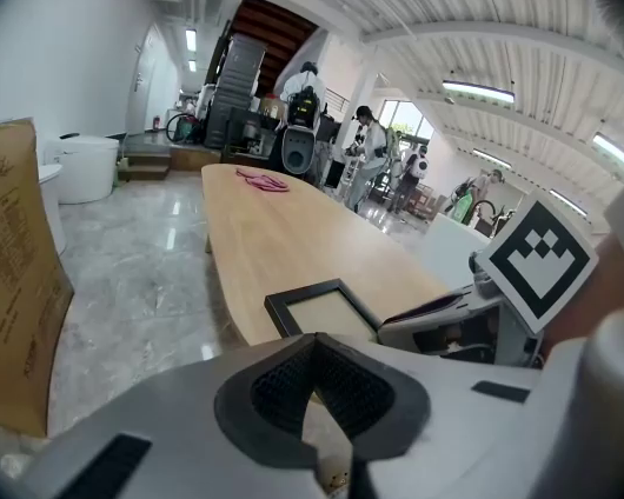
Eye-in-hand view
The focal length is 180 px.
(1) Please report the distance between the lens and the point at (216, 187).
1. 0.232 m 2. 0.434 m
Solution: 2
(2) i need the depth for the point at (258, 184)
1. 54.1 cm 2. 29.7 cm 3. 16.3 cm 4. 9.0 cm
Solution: 1
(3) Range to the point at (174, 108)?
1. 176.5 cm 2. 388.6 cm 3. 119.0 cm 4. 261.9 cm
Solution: 2
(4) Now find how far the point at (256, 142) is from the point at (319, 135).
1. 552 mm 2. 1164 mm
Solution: 2
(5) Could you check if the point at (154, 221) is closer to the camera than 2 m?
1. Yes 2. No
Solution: 1
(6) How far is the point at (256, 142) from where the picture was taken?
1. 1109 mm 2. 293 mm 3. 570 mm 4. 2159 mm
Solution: 4
